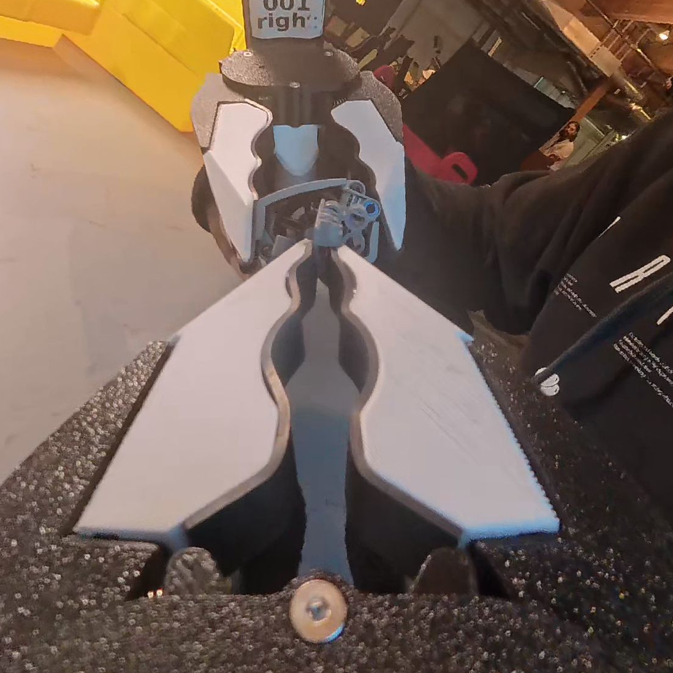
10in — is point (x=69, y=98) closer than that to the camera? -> no
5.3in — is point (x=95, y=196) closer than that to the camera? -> no
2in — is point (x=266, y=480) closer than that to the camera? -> no
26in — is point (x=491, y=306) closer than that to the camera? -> yes
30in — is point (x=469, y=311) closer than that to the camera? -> yes
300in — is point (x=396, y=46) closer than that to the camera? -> yes
